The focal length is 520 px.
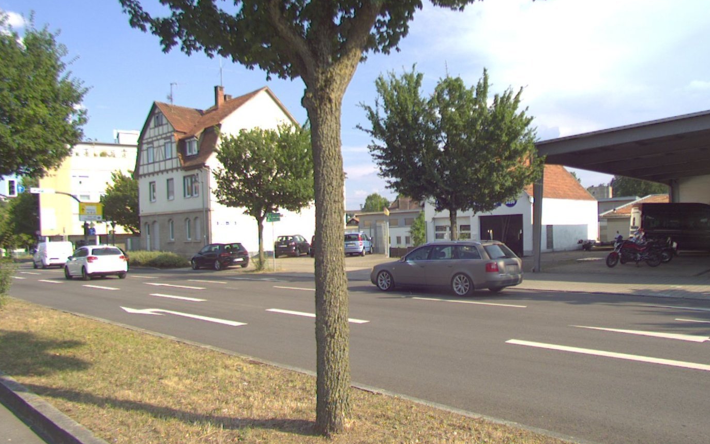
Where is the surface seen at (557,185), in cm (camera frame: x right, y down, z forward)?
(1434, -255, 3549)

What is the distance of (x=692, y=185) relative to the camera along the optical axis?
3221cm

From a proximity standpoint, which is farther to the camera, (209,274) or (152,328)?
(209,274)

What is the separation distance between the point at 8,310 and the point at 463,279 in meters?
10.3

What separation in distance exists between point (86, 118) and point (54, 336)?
605 cm

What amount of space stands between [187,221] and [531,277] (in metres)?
30.9

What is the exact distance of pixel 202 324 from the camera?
9775 millimetres

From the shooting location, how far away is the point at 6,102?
9.89 meters

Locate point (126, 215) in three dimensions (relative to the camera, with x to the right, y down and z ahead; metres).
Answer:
(-20.66, -0.58, 49.26)

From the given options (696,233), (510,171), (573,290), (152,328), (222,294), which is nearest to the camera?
(152,328)

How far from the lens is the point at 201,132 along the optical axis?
37.5 meters

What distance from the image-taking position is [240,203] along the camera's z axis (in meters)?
26.7

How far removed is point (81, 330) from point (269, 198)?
659 inches

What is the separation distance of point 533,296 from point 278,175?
51.7 feet

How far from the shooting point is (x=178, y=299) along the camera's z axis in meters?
14.8

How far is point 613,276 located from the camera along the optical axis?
16886mm

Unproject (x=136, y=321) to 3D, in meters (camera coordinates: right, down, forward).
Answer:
(-4.19, 1.88, 10.38)

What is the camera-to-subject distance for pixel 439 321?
9.40 meters

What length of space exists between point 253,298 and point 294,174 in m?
10.8

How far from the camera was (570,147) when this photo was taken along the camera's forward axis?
59.7ft

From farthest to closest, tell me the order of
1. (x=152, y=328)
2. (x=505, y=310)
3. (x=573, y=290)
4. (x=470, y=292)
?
(x=573, y=290), (x=470, y=292), (x=505, y=310), (x=152, y=328)

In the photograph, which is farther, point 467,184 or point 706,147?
point 706,147

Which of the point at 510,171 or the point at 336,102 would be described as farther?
the point at 510,171
